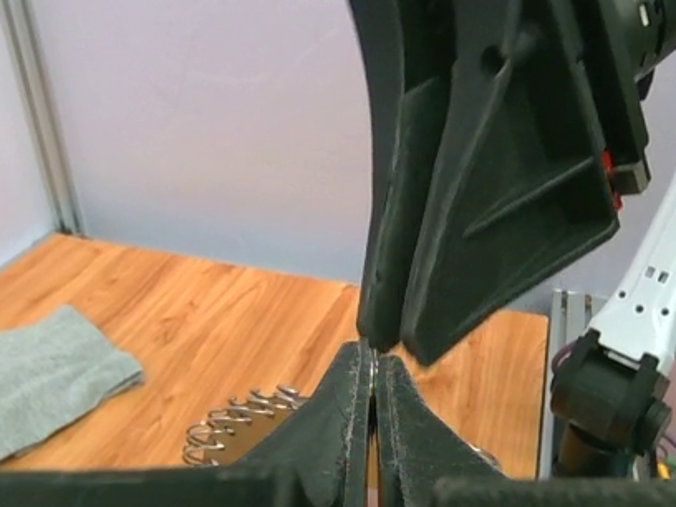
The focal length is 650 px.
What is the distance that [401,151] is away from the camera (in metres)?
0.191

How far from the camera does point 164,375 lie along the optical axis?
699mm

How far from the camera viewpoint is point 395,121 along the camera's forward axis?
196mm

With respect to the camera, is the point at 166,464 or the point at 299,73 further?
the point at 299,73

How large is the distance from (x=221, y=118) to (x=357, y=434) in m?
0.814

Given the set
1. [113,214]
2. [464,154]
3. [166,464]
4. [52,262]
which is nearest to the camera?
[464,154]

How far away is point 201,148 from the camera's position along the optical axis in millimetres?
896

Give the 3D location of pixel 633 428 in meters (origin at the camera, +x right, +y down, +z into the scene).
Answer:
(0.223, 0.131, 0.467)

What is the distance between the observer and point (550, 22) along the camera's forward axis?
170mm

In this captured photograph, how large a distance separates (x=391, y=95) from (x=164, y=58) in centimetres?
71.9

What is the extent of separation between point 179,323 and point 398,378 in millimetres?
691

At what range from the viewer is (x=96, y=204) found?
1.000m

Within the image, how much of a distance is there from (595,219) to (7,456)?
0.582 m

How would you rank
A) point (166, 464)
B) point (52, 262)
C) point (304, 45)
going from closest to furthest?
point (166, 464)
point (304, 45)
point (52, 262)

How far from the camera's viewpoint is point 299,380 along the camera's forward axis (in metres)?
0.689

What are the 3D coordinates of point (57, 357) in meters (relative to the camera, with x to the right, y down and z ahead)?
(-0.295, 0.110, 0.692)

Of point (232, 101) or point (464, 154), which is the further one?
point (232, 101)

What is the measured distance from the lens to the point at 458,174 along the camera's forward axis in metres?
0.167

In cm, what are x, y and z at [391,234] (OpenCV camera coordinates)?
(1.5, -0.5, 18.3)

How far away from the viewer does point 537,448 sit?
23.68 inches

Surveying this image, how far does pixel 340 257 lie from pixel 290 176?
132 mm

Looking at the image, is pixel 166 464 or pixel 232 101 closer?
pixel 166 464

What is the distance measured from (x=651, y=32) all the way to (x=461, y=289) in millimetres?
126
